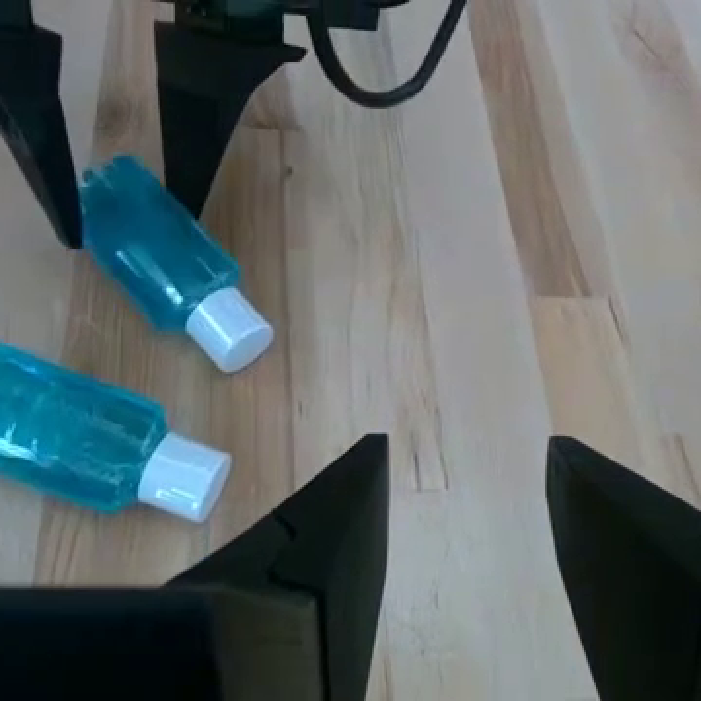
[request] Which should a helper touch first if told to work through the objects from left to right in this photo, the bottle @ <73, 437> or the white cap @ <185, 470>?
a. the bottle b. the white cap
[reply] a
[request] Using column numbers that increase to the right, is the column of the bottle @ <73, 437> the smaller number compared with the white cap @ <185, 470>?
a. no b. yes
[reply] b
